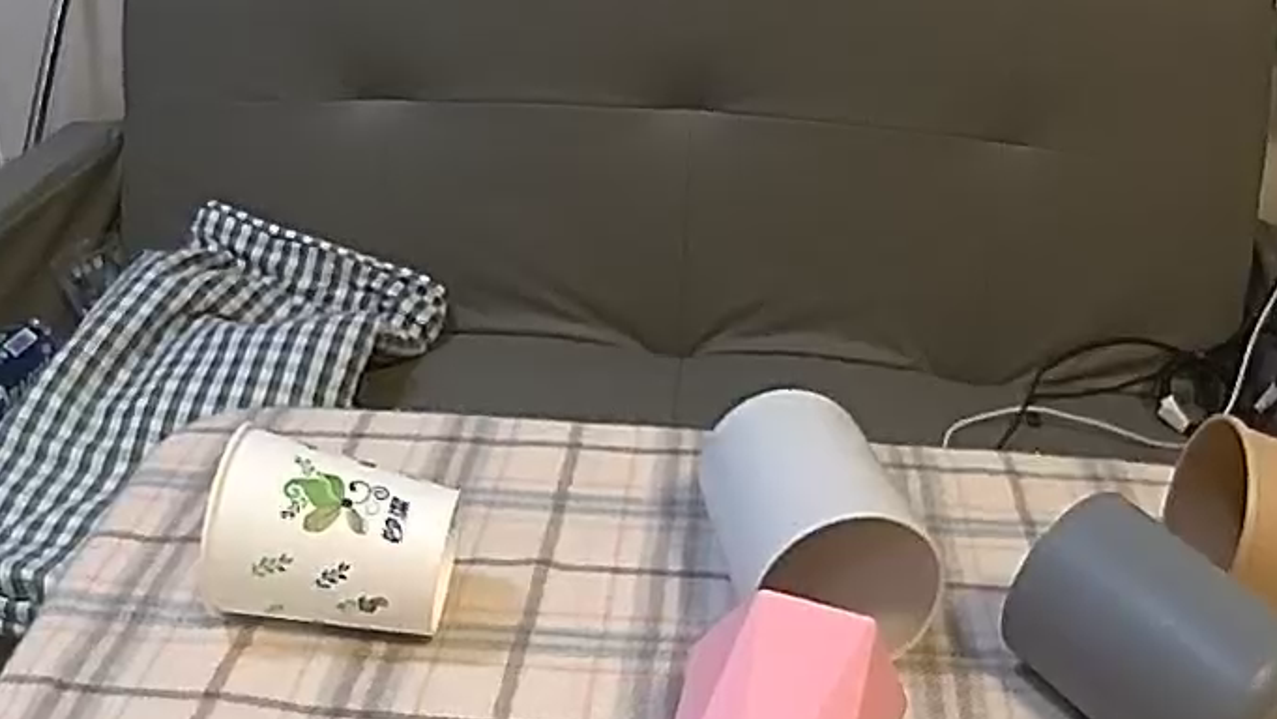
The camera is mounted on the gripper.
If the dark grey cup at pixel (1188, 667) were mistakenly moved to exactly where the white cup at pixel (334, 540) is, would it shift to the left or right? left
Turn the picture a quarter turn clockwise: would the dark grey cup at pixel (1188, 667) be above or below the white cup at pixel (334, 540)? below
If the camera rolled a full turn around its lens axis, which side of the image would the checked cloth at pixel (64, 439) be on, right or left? left
